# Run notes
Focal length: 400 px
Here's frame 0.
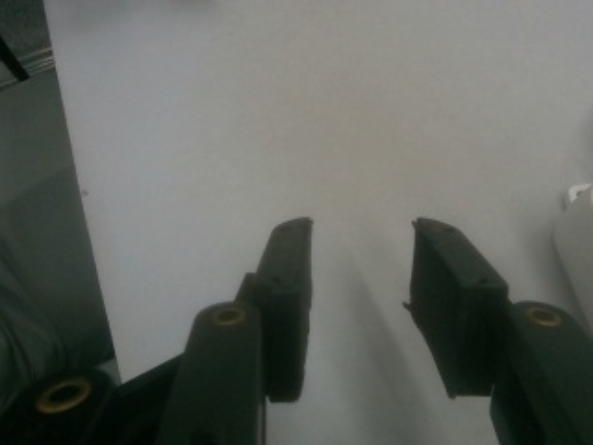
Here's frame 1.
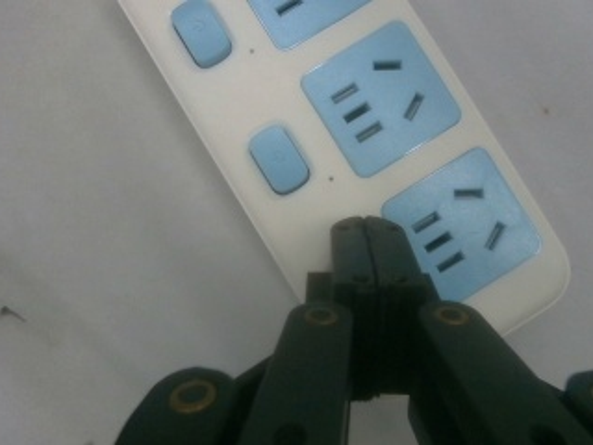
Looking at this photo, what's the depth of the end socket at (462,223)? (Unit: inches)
4.2
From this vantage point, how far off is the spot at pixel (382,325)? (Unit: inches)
3.0
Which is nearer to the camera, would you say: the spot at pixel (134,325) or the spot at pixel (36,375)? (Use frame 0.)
spot at pixel (134,325)
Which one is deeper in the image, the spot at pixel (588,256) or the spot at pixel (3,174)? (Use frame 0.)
spot at pixel (3,174)
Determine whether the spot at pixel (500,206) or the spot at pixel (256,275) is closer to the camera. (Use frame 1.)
spot at pixel (500,206)
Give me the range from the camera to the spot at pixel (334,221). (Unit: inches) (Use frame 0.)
6.0
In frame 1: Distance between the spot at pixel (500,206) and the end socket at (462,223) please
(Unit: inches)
0.5
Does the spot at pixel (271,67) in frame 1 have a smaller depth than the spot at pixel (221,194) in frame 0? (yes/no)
yes
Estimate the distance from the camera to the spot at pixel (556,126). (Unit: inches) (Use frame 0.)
6.2
